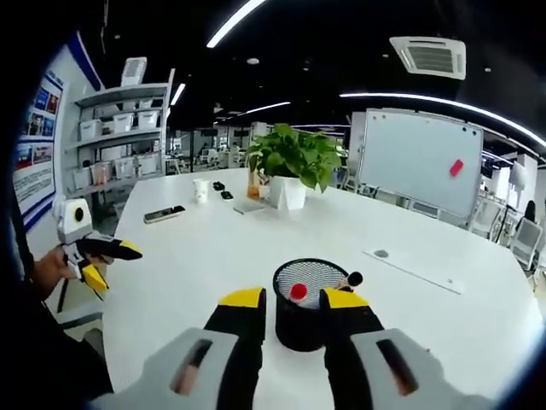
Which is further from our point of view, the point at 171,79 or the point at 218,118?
the point at 218,118

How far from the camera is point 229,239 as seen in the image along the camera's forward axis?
450mm

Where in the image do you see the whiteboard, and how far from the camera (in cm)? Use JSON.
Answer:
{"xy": [415, 164], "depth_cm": 93.0}

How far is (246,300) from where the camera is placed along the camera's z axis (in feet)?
0.28

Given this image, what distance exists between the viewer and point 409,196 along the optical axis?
1.00 metres

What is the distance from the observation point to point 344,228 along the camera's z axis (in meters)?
0.56

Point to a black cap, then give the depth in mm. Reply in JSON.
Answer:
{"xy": [352, 278], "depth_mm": 152}

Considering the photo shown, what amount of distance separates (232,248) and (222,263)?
0.06 m

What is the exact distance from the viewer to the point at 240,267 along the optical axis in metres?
0.34

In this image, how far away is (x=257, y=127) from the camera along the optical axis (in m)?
5.01

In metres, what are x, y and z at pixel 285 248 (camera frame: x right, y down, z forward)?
(-0.001, 0.097, 0.430)

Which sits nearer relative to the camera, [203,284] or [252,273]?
[203,284]

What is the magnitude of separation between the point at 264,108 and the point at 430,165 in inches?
195.00

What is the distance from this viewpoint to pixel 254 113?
4.93 m

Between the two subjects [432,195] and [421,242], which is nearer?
[421,242]

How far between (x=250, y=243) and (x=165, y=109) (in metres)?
2.13

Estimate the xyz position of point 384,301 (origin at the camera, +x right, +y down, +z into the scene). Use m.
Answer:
(0.179, 0.169, 0.259)

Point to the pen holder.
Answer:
(309,301)

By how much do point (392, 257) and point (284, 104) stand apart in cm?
530.3

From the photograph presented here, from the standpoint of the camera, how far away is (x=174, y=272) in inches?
11.76
